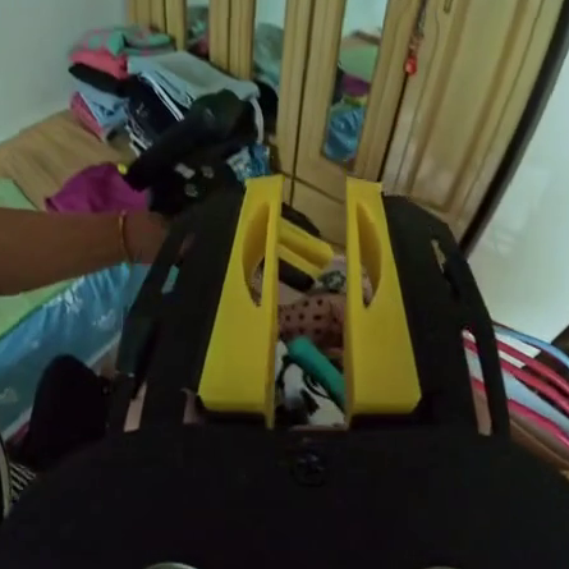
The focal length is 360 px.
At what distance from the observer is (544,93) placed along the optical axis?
2.941 ft

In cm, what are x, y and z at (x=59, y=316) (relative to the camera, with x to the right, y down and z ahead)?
(-78.2, 14.7, 114.6)

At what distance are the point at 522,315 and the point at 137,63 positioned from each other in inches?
85.44

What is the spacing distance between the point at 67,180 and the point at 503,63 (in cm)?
194.4

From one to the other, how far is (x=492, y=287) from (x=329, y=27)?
1.370m

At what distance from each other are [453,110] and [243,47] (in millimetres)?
1065

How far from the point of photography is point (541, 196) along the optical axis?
1.087 metres

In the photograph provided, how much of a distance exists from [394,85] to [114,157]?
1.382 m

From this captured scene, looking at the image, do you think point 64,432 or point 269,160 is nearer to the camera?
point 64,432

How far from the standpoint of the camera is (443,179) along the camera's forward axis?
1.405m

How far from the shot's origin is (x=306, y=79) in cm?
144.7

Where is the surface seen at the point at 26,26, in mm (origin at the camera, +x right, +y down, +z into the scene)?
(-1461, -1270, 1315)

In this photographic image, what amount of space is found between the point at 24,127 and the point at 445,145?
228.9 centimetres

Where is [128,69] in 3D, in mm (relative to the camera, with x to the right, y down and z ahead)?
(-760, -956, 1390)

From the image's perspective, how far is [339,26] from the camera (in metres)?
1.199

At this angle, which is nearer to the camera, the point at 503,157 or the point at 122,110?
the point at 503,157

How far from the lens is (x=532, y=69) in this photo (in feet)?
2.950

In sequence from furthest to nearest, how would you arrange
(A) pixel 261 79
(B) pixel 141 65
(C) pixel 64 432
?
1. (A) pixel 261 79
2. (B) pixel 141 65
3. (C) pixel 64 432

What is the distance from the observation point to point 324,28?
1234mm

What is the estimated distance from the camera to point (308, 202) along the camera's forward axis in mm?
1948

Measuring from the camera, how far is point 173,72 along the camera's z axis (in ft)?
4.594

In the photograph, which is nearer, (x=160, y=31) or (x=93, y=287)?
(x=93, y=287)

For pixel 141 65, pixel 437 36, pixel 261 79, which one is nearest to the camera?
pixel 437 36
